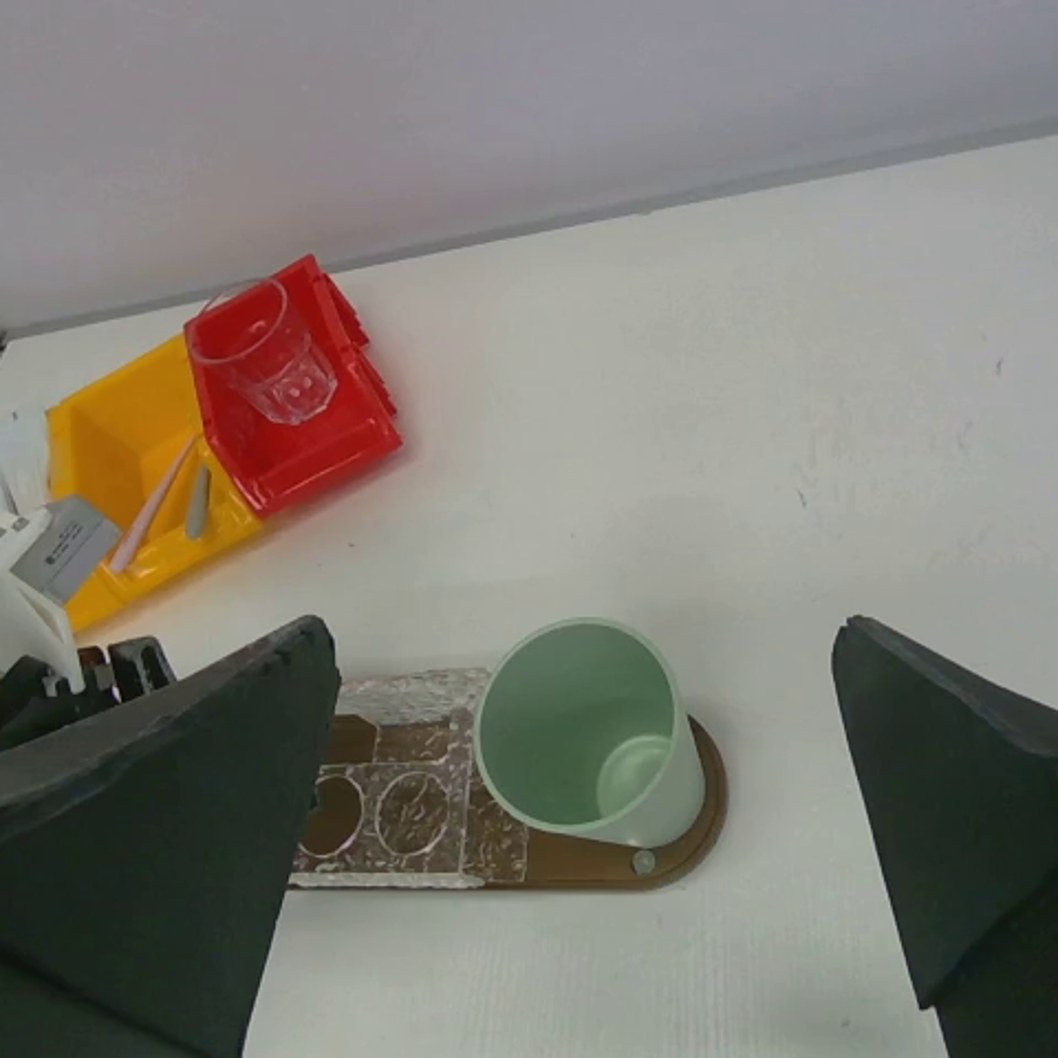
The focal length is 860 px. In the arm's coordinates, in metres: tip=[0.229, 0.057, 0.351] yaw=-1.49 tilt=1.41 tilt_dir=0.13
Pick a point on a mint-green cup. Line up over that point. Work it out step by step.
Mint-green cup: pixel (583, 739)
Where the gripper would land: (784, 891)
Offset right in the picture ≈ -0.086 m
Offset up in the picture ≈ 0.066 m
Picture right, in the arm's axes = (cos(yaw), sin(yaw)) = (cos(-1.49), sin(-1.49)) = (0.081, -0.997)
Picture up, in the arm's axes = (-sin(yaw), cos(yaw)) = (0.997, 0.081)
Move = offset right × picture right + offset up × picture up = -0.086 × (0.081, -0.997) + 0.066 × (0.997, 0.081) = (0.059, 0.091) m
Goal = tip + move = (0.229, 0.057) + (0.059, 0.091) = (0.288, 0.148) m
Length of the move = √(0.059² + 0.091²) = 0.108 m
Lined up before moving (within 0.02 m)? 0.108 ≥ 0.02, so no
